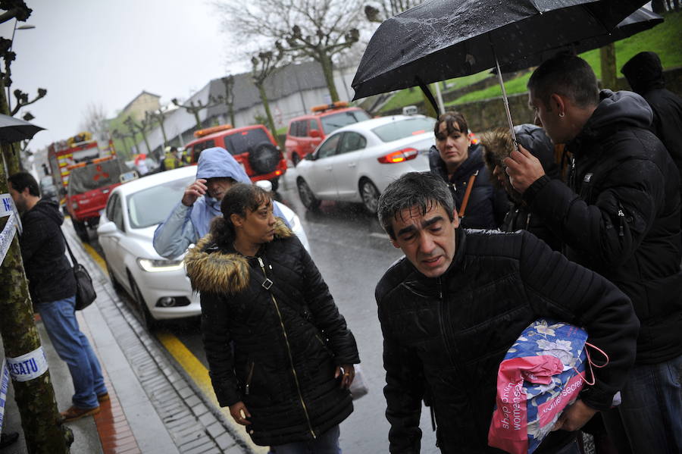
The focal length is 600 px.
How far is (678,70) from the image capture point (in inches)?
436

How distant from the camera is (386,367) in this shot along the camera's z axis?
224 centimetres

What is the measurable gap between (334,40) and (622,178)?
27037 millimetres

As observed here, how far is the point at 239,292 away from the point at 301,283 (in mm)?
341

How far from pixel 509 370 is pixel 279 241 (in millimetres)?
1583

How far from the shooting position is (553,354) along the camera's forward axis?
5.72 ft

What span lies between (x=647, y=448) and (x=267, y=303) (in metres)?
1.69

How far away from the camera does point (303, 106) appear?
5716 centimetres

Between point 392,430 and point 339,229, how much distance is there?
882cm

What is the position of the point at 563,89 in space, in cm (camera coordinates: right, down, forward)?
(86, -53, 232)

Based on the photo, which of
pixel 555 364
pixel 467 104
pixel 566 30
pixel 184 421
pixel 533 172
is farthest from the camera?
pixel 467 104

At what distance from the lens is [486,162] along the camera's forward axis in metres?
3.42

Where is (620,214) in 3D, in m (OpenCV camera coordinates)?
(0.96, -0.04, 2.05)

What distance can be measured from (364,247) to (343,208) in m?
3.78

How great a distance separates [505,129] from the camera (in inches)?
134

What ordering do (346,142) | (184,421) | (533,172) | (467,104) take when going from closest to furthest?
(533,172) → (184,421) → (346,142) → (467,104)

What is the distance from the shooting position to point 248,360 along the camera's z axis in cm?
293

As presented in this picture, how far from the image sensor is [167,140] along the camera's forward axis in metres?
63.3

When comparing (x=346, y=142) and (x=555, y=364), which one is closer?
(x=555, y=364)

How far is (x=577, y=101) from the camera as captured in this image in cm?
231

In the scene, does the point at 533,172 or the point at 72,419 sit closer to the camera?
the point at 533,172

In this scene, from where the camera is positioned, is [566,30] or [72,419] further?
[72,419]

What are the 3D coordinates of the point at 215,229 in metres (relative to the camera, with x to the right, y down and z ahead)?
(-0.64, 0.01, 3.08)
